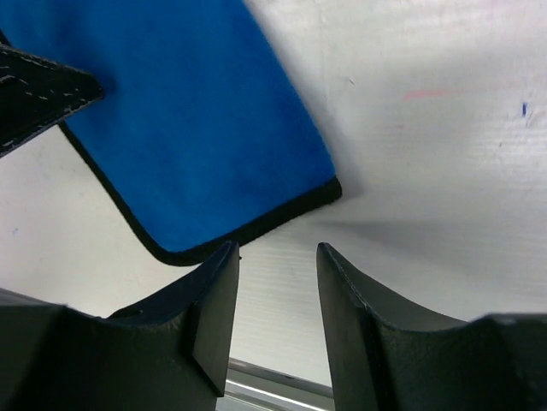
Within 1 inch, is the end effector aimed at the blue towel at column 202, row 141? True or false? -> false
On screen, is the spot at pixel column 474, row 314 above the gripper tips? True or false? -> false
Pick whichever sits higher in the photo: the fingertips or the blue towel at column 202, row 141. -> the blue towel at column 202, row 141
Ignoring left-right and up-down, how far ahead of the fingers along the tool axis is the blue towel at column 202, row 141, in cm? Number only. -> 5.6
